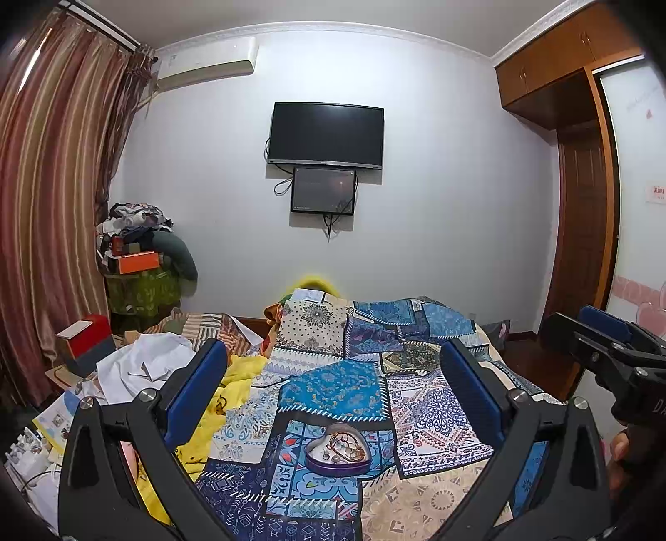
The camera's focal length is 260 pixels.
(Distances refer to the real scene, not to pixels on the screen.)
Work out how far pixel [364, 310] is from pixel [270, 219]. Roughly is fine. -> About 98 centimeters.
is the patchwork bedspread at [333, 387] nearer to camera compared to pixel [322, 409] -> No.
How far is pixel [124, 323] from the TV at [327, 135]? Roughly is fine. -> About 187 centimeters.
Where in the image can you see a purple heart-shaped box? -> [338, 450]
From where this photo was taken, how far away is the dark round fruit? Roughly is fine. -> No dark round fruit visible.
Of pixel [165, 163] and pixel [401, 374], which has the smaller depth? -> Pixel [401, 374].
